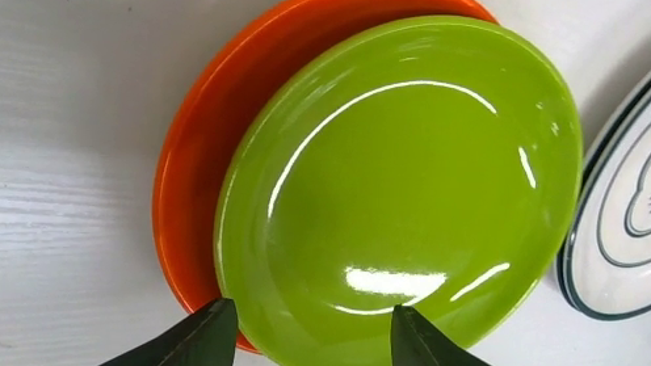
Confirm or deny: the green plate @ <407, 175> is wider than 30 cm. No
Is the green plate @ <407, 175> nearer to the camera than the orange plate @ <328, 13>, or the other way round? The orange plate
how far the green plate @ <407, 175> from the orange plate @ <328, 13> 3.0 in
